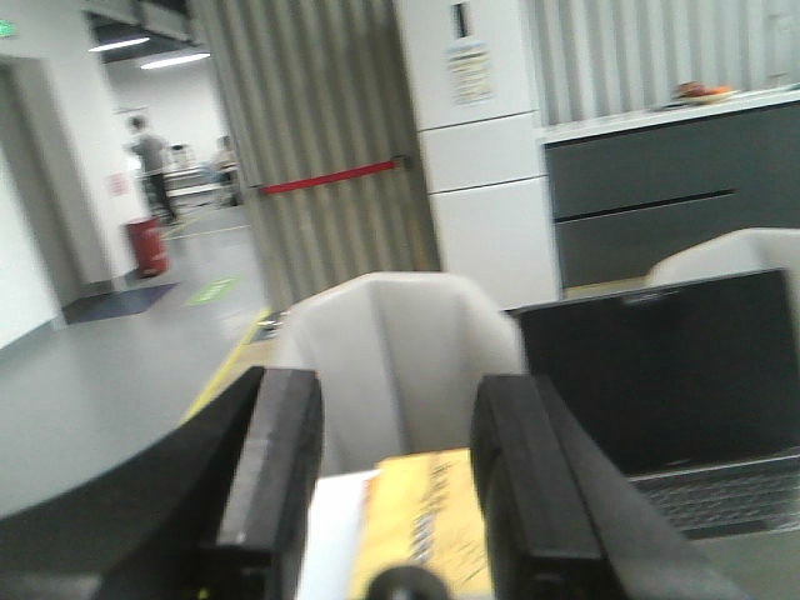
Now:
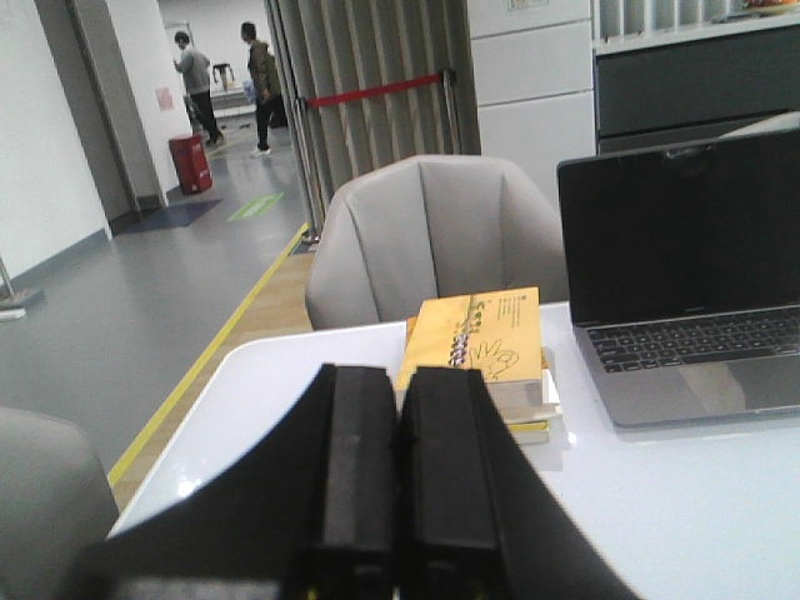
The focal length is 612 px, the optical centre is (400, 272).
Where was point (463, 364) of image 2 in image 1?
[426, 562]
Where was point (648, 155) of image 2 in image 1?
[606, 301]
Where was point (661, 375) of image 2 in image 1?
hidden
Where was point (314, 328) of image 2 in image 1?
hidden
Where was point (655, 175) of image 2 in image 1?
[620, 321]
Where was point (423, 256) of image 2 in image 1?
[380, 382]
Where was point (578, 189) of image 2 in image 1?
[541, 336]
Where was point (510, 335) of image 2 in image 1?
[478, 518]
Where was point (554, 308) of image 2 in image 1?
hidden
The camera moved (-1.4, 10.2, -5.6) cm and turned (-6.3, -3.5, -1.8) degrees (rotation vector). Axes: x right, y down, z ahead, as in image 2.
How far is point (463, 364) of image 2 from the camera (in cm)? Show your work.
Same point in image 1: (426, 562)
Lens distortion: small
Without the rotation = (426, 562) rotated by (6.3, 3.5, 1.8) degrees = (454, 486)
Shift in y = 486 - 364 = 122 px
Pixels from centre = 486 - 272 = 214 px
Depth = (focal length * move down - pixels from centre * move ahead) / shift = (612 * 10.2 - 214 * (-5.6)) / 122 = (6242.4 - (-1198.4)) / 122 = 7440.8 / 122 = 61.0 cm
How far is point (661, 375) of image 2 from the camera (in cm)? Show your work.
Same point in image 1: hidden, so can't triangulate
Depth: about 64.2 cm
